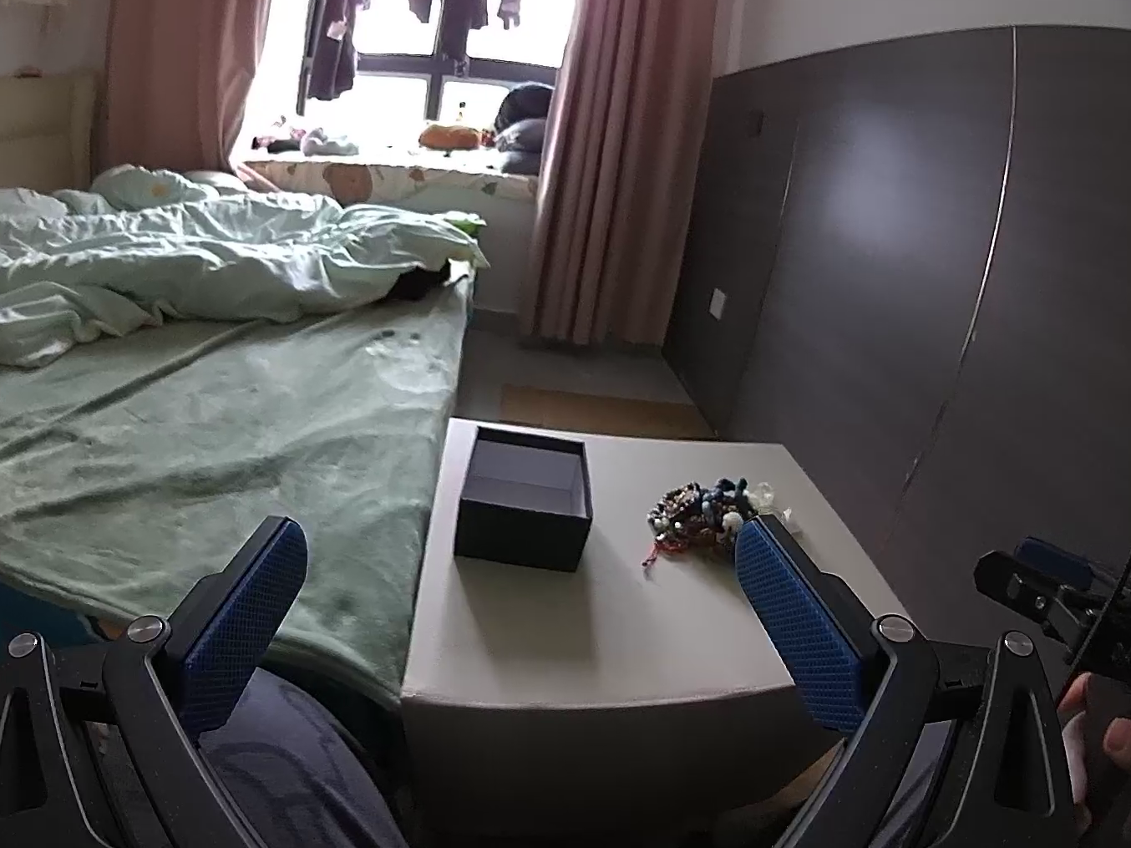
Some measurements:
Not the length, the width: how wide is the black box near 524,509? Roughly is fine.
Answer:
10 centimeters.
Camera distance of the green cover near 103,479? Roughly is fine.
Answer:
37 centimeters.
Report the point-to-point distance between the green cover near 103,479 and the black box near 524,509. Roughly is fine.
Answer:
40 centimeters.
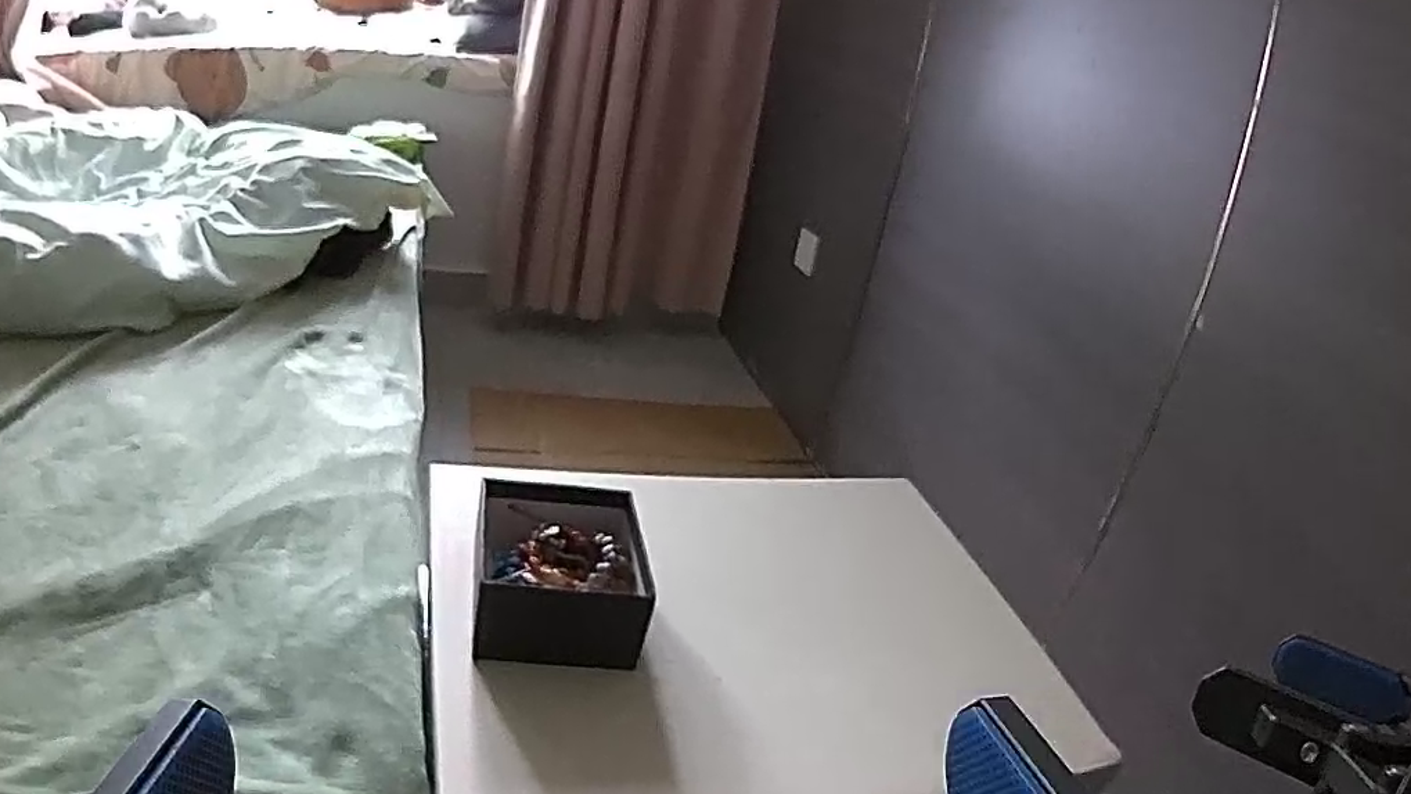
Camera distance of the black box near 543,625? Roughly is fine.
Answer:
48 centimeters.
